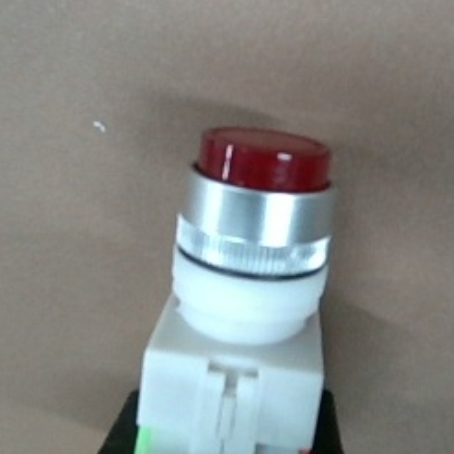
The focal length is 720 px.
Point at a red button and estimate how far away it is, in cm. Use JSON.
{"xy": [263, 160], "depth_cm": 11.6}
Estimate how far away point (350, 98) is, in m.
0.144
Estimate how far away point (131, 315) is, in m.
0.162
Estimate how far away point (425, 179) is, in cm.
14.7
